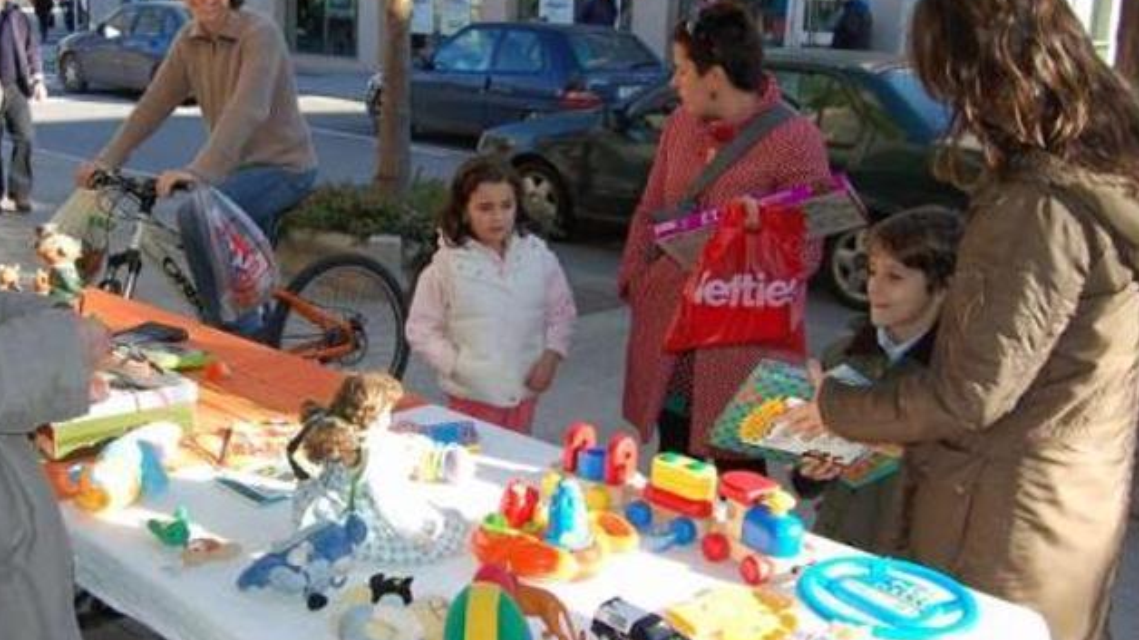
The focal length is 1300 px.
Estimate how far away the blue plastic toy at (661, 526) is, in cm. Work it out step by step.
Opposite edges: (624, 510), (698, 538)
True span ≈ 14.5 cm
Apparent span = √((698 − 624)² + (538 − 510)²) = 79 px
Distance from the camera = focal length × true span / apparent span = 1300 × 14.5 / 79 = 238.6 cm
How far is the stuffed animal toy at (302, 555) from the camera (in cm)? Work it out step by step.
Opposite edges: (243, 591), (361, 517)
True span ≈ 23.2 cm
Apparent span = √((361 − 243)² + (591 − 517)²) = 139 px
Distance from the camera = focal length × true span / apparent span = 1300 × 23.2 / 139 = 217.0 cm
